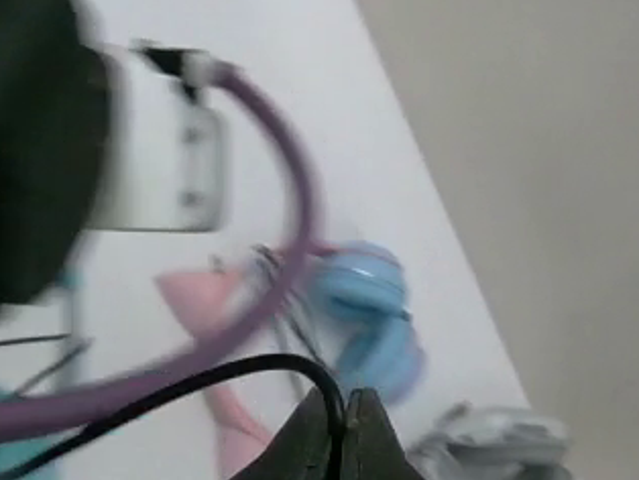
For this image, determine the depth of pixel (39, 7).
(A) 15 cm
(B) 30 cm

A

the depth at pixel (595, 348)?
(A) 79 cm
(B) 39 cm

A

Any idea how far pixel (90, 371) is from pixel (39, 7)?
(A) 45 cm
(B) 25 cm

A

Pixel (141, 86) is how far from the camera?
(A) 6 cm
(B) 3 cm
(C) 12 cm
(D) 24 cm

D

